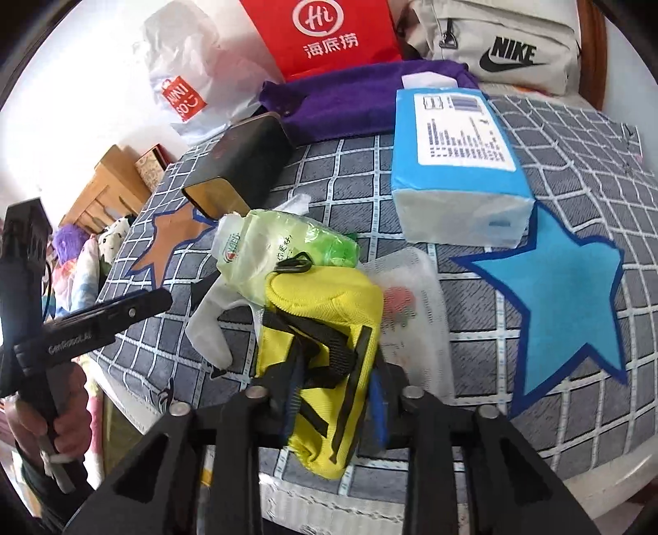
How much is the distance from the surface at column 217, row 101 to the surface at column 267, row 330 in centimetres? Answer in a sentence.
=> That's roughly 45.7 cm.
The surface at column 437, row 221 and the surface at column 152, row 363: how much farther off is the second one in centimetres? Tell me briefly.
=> Roughly 5.3 cm farther from the camera.
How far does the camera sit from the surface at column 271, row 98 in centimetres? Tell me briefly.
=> Somewhere near 35.6 cm.
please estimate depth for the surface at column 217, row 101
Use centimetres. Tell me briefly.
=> Close to 34.7 cm.
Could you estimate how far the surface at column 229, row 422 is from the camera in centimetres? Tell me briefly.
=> Estimated at 6.1 cm.
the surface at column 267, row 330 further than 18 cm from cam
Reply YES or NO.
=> NO
